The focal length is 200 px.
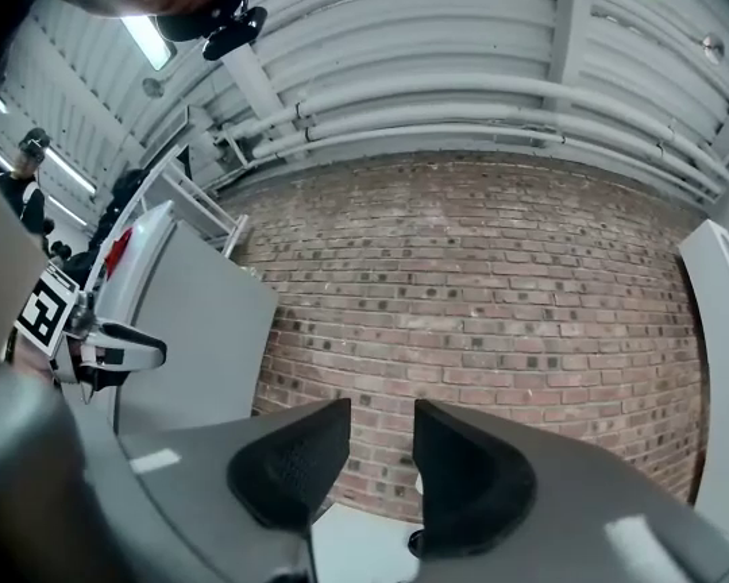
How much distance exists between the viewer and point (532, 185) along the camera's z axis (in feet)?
2.557

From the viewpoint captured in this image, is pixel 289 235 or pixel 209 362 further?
pixel 289 235

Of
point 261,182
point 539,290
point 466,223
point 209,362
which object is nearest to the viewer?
point 209,362

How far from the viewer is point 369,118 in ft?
3.074

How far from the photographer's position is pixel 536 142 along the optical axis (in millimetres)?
844

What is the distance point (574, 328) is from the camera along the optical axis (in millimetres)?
503

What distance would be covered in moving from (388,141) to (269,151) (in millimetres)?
798

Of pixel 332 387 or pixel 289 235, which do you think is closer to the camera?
pixel 332 387

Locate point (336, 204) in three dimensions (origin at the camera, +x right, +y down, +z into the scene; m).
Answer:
(-0.155, -0.474, 1.078)

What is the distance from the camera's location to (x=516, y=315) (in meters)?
0.596

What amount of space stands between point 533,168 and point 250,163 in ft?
6.120

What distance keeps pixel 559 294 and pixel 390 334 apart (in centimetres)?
65.5

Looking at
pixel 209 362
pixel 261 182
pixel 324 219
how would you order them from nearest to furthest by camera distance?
pixel 209 362, pixel 324 219, pixel 261 182

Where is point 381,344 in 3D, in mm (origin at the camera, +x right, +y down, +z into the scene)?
(58, 188, 704)

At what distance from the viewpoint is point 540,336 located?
540mm

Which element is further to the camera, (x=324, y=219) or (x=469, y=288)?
(x=324, y=219)

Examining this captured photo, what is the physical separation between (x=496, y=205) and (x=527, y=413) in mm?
854

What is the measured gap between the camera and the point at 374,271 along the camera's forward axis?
0.831m

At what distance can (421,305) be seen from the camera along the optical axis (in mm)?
717

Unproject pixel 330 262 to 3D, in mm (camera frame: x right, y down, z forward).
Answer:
(-156, -131, 922)

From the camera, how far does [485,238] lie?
2.445 ft

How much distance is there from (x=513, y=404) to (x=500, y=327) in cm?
25.8

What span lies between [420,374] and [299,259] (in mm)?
754
